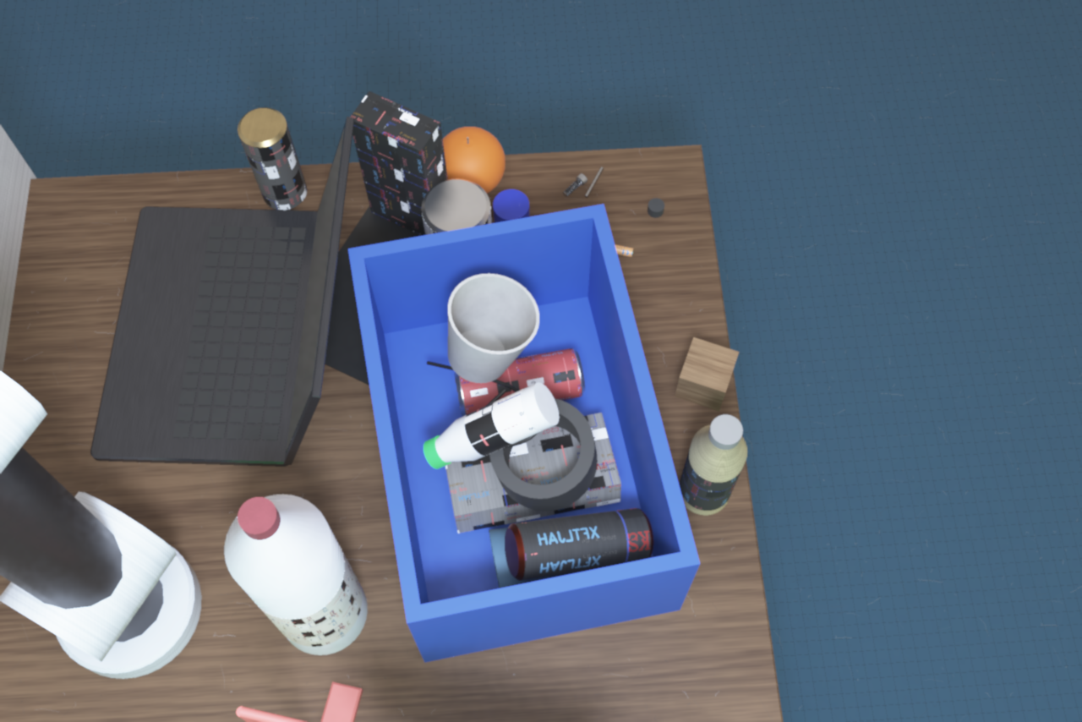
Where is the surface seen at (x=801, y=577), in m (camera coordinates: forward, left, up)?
(2.012, -0.439, -0.363)

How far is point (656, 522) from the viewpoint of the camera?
116.0cm

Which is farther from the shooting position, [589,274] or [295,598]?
[589,274]

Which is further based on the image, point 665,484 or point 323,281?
point 323,281

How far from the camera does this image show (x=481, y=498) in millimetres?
1199

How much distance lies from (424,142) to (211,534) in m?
0.461

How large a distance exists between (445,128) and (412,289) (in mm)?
1215

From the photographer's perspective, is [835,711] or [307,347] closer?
[307,347]

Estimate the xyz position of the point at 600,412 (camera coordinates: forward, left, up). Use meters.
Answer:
(1.252, -0.062, -0.054)

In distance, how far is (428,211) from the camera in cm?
127.6

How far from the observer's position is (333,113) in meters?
2.421

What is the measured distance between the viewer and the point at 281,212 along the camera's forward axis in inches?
54.83

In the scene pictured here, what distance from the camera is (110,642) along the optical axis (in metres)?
1.067

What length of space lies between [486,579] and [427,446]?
0.525 ft

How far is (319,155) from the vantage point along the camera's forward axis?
2377mm

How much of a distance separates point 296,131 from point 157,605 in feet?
4.691

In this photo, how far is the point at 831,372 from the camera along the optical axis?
217.4cm

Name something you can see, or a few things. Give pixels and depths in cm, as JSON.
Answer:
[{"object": "cap", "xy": [656, 208], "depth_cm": 139.3}]
